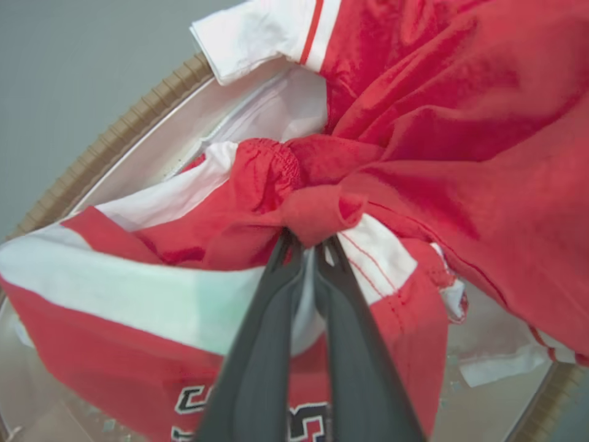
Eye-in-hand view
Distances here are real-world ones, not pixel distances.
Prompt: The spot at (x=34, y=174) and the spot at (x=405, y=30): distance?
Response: 243 millimeters

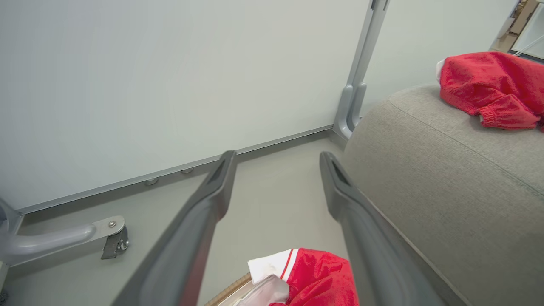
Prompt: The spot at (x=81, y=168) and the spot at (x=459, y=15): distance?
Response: 1354 millimeters

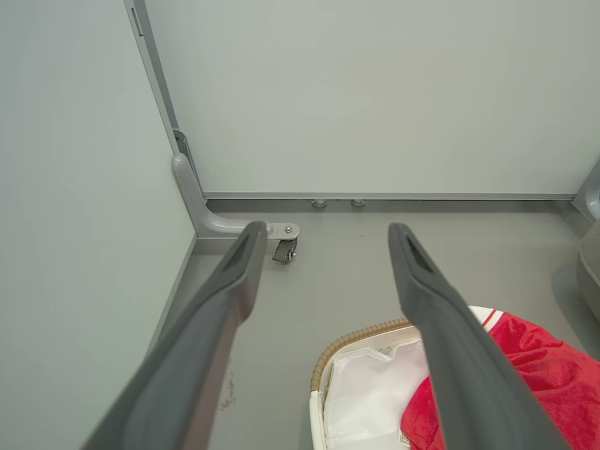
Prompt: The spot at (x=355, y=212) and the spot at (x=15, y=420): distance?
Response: 699 millimeters

